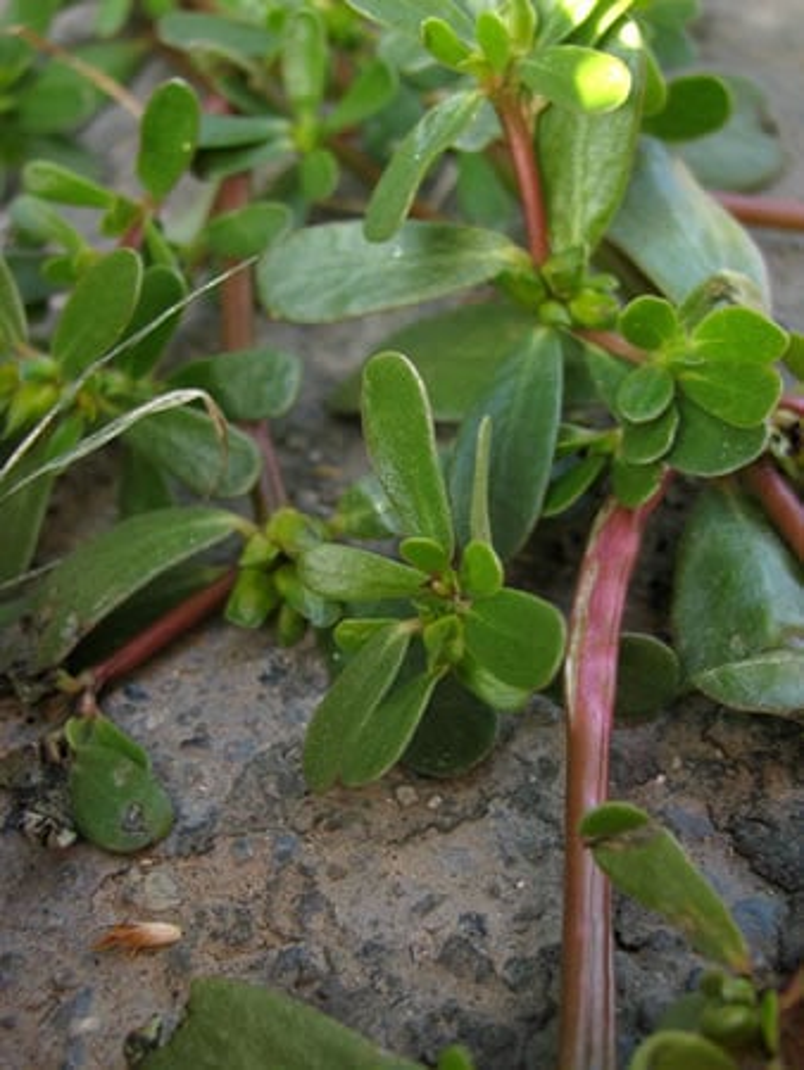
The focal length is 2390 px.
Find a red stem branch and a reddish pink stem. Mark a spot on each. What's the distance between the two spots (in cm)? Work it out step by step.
Red stem branch: pixel (526, 174), depth ≈ 23.0 cm
Reddish pink stem: pixel (160, 633), depth ≈ 22.6 cm
Gap across the image ≈ 5.6 cm
Depth gap = 23.0 - 22.6 = 0.4 cm
Total distance = sqrt(gap across the image^2 + depth gap^2) = sqrt(5.6^2 + 0.4^2) = 5.6 cm
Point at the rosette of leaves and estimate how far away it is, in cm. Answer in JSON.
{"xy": [422, 609], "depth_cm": 20.7}
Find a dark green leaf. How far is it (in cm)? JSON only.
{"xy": [377, 269], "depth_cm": 23.3}
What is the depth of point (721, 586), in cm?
21.6
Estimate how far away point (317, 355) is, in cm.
26.2
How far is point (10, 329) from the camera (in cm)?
23.1
